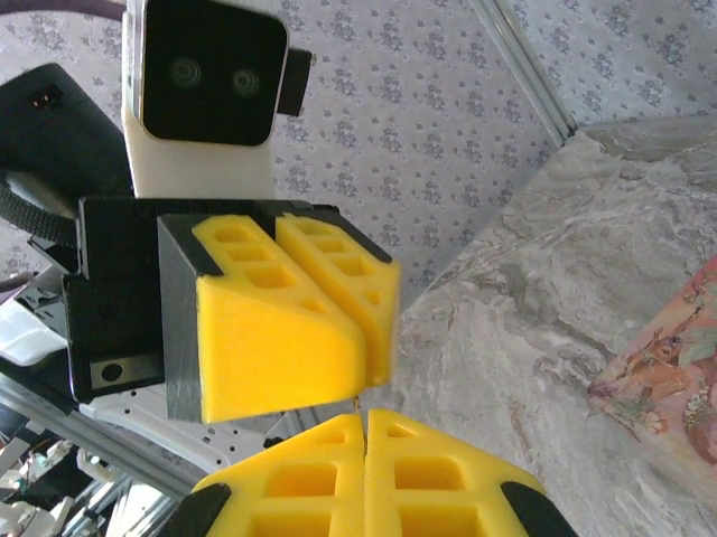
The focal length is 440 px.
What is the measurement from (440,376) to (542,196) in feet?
1.203

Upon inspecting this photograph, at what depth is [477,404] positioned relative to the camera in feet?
1.765

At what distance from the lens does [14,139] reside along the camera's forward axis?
0.171 meters

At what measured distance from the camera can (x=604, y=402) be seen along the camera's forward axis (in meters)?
0.343

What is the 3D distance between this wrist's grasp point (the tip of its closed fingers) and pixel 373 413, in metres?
0.010

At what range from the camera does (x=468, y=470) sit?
0.066m

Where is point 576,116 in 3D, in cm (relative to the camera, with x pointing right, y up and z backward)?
(40.3, 28.3, -81.2)

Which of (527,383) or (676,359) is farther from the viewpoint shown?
(527,383)

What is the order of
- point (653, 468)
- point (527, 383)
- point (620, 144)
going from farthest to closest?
point (620, 144) → point (527, 383) → point (653, 468)

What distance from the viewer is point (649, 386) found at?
0.328m

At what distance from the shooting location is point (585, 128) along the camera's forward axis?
2.648ft

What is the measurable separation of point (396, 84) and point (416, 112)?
59 millimetres

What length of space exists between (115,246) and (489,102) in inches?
31.77

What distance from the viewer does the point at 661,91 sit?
0.632 meters

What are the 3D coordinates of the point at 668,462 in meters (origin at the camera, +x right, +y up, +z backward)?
(0.205, -0.130, -0.288)

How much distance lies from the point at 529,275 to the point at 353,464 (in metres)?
0.619

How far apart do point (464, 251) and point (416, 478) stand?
752 mm

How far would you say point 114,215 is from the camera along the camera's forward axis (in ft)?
0.408

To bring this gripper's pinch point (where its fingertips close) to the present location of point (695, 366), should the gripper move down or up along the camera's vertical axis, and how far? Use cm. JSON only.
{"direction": "down", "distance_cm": 3.7}

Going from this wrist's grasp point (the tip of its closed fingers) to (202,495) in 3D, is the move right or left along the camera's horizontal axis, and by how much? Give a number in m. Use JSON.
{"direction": "left", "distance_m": 0.023}

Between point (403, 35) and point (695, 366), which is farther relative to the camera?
point (403, 35)

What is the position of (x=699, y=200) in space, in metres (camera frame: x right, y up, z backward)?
(0.409, 0.081, -0.522)

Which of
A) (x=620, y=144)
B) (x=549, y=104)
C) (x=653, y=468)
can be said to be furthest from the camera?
(x=549, y=104)

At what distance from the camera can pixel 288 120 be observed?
0.710m

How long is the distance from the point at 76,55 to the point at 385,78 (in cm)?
45.9

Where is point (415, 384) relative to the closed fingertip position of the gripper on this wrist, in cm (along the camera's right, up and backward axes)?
(7.9, -13.6, -55.0)

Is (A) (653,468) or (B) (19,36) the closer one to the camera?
(A) (653,468)
